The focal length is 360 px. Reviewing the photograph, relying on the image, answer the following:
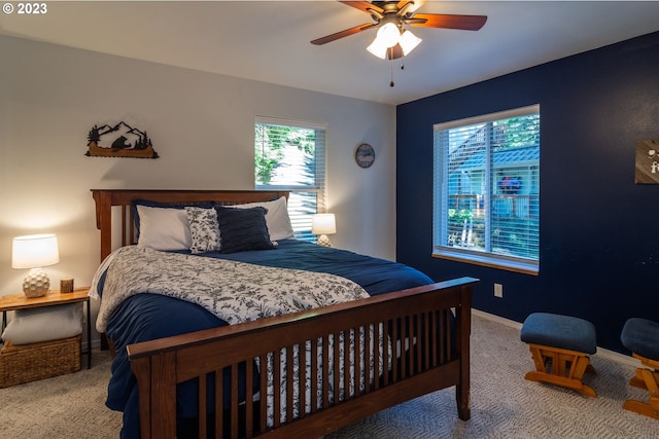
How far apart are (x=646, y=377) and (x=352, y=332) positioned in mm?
1812

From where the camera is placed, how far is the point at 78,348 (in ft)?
8.30

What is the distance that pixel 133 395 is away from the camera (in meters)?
1.18

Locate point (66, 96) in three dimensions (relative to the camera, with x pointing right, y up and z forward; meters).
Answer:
(-2.02, 0.95, 2.80)

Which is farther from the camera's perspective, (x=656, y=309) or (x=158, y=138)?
(x=158, y=138)

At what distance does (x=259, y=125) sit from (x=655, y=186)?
10.8ft

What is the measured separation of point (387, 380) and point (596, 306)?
214cm

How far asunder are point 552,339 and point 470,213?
1.87 meters

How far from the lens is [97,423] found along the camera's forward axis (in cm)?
194

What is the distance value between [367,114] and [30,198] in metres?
3.37

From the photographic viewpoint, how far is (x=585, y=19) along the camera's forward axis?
232 centimetres

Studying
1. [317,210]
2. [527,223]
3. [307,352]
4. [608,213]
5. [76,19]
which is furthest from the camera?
[317,210]

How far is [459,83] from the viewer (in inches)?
146

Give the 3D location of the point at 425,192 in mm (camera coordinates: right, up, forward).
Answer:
(1137, 316, 4297)

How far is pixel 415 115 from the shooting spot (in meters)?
4.38

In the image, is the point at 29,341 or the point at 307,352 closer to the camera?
the point at 307,352

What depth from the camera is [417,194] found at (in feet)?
14.4

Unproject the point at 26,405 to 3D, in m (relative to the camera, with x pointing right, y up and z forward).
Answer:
(-1.76, -1.08, 2.11)

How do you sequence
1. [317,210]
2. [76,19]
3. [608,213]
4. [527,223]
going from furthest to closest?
[317,210] > [527,223] > [608,213] > [76,19]

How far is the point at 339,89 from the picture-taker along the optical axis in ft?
13.0

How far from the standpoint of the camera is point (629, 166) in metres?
2.65

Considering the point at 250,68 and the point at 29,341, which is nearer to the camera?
the point at 29,341

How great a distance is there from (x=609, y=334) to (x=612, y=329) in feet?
0.16
